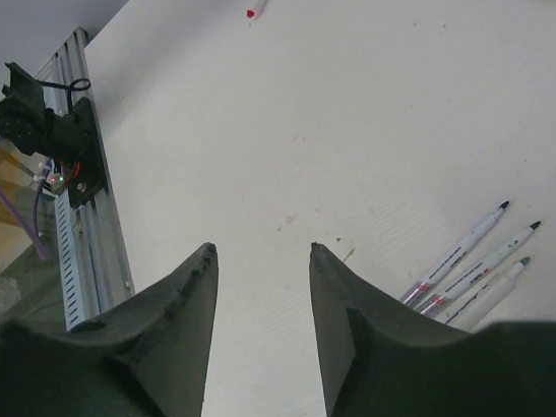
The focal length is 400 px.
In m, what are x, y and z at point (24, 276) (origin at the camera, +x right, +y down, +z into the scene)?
(-0.390, 0.104, 0.594)

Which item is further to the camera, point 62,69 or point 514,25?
point 62,69

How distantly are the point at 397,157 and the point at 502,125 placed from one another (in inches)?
3.10

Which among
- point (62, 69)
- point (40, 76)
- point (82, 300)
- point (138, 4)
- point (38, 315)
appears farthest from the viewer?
point (40, 76)

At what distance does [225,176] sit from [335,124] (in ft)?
0.431

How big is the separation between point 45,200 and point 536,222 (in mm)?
650

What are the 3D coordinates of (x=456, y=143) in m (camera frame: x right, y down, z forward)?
(0.140, -0.050, 0.311)

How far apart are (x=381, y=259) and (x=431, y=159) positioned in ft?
0.294

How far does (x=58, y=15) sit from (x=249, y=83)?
518mm

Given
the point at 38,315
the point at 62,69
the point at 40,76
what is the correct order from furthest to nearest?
the point at 40,76
the point at 62,69
the point at 38,315

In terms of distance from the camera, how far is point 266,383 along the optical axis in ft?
1.081

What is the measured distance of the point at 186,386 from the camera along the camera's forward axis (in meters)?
0.088

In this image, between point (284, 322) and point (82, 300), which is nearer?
point (284, 322)

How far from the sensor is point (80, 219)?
54.6 centimetres

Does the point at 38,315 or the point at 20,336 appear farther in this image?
the point at 38,315

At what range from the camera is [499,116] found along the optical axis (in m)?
0.300

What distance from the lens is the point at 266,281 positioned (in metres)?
0.360

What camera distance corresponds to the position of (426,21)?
35.8 centimetres

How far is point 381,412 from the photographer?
0.064 m

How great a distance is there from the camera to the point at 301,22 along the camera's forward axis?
440 millimetres

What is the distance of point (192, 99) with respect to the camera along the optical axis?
0.497m

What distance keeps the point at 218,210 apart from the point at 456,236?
0.232 metres

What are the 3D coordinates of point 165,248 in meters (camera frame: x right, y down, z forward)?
(-0.127, 0.045, 0.440)
